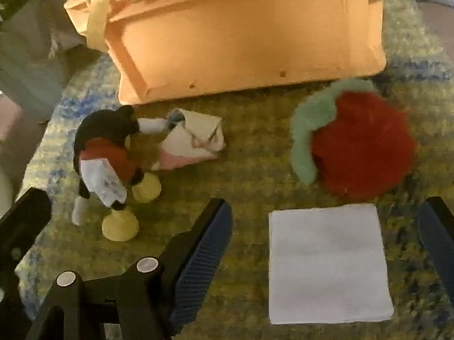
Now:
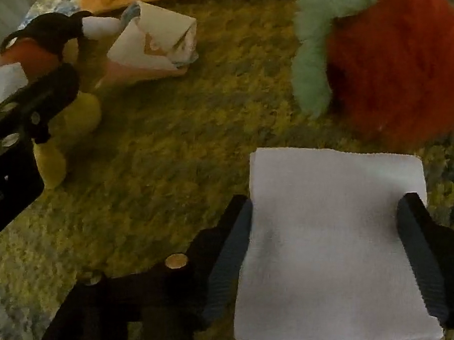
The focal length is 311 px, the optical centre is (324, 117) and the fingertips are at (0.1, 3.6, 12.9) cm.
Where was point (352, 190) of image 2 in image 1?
[333, 229]
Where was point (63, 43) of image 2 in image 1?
[124, 139]
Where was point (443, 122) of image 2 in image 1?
[385, 183]
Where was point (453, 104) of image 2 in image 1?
[390, 172]
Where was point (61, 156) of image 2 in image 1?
[134, 218]
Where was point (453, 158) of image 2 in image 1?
[398, 201]
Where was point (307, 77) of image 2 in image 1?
[301, 162]
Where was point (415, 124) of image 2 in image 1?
[367, 187]
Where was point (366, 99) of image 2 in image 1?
[336, 174]
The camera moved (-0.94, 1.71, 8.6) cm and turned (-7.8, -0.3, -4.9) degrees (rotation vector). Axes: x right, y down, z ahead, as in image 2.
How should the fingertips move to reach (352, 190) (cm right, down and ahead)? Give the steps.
Same point in image 1: (333, 229)
Lens distortion: small
Corrected for the turn = (333, 229) rotated by (7.8, 0.3, 4.9) degrees = (327, 184)
Parallax in x = 327 − 352 = -25 px
Pixels from centre = 327 − 324 = 3 px
Depth = (focal length × move right − pixels from centre × move ahead) / parallax = (311 × (-0.94) − 3 × 8.6) / (-25) = (-292.34 − 25.8) / (-25) = -318.14 / (-25) = 12.7 cm
Right of the camera = (x − centre x) × depth / focal length = (352 − 324) × 12.7 / 311 = 1.1 cm
Down from the camera = (y − centre y) × depth / focal length = (190 − 117) × 12.7 / 311 = 3.0 cm
Offset = (right, down, depth) − fingertips = (1.1, 3.0, 12.7) − (0.1, 3.6, 12.9) = (1.0, -0.6, -0.2) cm
If I closed now, would that point be between the fingertips? yes
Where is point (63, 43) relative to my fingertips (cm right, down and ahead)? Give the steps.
Same point in image 1: (124, 139)
Lens distortion: too large to triangulate
Depth ≈ 12.7 cm
Right of the camera ≈ -15.0 cm
Down from the camera ≈ -4.2 cm
Offset = (right, down, depth) − fingertips = (-15.0, -4.2, 12.7) − (0.1, 3.6, 12.9) = (-15.1, -7.8, -0.2) cm
If I closed now, would that point be between the fingertips? no
